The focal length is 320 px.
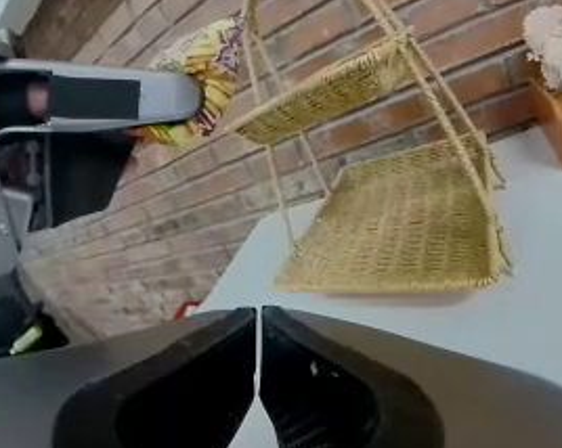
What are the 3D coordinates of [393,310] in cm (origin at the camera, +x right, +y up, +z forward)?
(10.9, -8.7, 31.0)

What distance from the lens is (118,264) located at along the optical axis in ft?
3.38

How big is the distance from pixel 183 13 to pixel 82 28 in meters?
0.30

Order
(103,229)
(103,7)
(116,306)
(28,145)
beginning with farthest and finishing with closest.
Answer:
(116,306), (103,229), (103,7), (28,145)

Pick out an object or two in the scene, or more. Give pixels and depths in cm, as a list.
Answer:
- basket [399, 199]: 41.8 cm
- packet [217, 55]: 15.0 cm

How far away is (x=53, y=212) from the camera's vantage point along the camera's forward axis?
168 millimetres

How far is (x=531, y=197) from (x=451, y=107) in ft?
0.64

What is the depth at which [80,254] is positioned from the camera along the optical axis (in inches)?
44.06

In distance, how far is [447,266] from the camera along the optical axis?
0.935 ft

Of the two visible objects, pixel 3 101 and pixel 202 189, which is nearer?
pixel 3 101

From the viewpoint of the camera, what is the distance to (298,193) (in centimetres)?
61.8

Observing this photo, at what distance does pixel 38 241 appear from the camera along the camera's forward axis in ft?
4.09

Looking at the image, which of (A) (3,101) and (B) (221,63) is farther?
(B) (221,63)

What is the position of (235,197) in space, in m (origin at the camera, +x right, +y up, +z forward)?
(-0.097, 0.055, 0.677)

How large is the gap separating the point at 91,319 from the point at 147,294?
2.237ft

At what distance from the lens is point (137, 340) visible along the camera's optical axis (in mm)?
86

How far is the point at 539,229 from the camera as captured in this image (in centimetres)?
27.7

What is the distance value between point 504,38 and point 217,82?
17.56 inches
